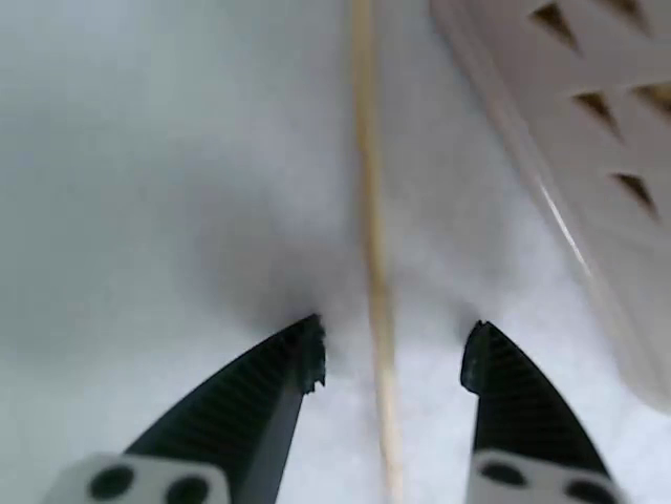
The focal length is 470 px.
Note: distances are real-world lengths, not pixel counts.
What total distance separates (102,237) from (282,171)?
4.7 cm

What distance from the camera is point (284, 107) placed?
0.11m

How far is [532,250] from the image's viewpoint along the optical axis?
0.433 ft

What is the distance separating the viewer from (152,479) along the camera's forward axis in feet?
0.24

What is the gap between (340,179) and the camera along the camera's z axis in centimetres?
11.8

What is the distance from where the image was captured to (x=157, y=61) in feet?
0.35

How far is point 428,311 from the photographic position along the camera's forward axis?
0.437 ft

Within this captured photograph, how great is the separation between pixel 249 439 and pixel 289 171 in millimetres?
61

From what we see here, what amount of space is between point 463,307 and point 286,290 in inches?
1.98

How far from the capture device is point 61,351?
0.12 m

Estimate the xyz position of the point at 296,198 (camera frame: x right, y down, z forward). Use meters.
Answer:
(-0.013, -0.013, 0.118)

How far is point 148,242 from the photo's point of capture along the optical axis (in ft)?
0.39

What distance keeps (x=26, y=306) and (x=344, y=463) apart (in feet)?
0.31

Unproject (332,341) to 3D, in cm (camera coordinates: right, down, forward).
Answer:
(-0.4, 2.5, 13.3)

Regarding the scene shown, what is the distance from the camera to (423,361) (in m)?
0.14

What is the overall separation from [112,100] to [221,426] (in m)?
0.08

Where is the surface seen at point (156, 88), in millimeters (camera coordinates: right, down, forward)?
(-44, -37, 109)

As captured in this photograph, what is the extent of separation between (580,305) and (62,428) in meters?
0.15
